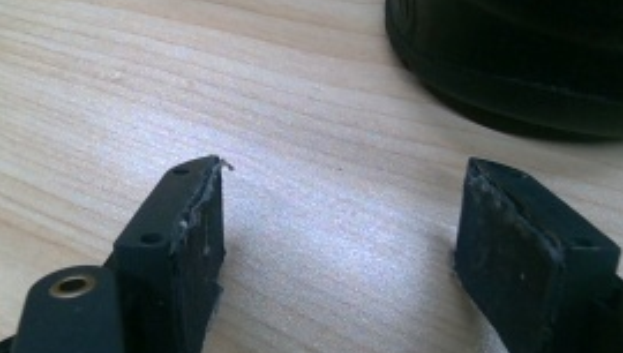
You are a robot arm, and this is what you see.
Input: quick q: the spot at pixel (356, 204) under 20 cm from the cam? True or false?
Output: True
Input: quick q: the spot at pixel (363, 243) under 20 cm from the cam? True or false?
Output: True
Input: quick q: the spot at pixel (338, 289) under 20 cm from the cam? True or false?
Output: True
Input: quick q: the spot at pixel (462, 63) under 30 cm from the cam? True or false?
Output: True
Input: quick q: the spot at pixel (566, 144) under 6 cm from the cam? True or false?
Output: False
Input: quick q: the spot at pixel (58, 229) under 23 cm from the cam? True or false?
Output: True
Input: depth from camera for the spot at pixel (464, 204)
Output: The distance between the lens and the spot at pixel (464, 204) is 9 cm.
Input: how far away is the spot at pixel (566, 144) from the spot at pixel (58, 229)
Output: The direct distance between the spot at pixel (58, 229) and the spot at pixel (566, 144) works out to 12 cm.
